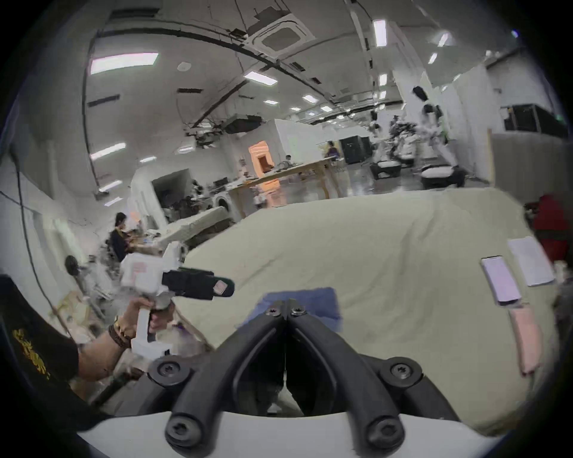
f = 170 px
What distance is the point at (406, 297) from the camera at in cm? 29.3 cm
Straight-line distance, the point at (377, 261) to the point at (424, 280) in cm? 15.2 cm
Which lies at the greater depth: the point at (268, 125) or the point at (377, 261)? the point at (268, 125)
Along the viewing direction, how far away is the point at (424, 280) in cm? 30.8 cm
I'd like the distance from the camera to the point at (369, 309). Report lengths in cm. 30.9 cm
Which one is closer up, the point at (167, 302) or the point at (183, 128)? the point at (167, 302)
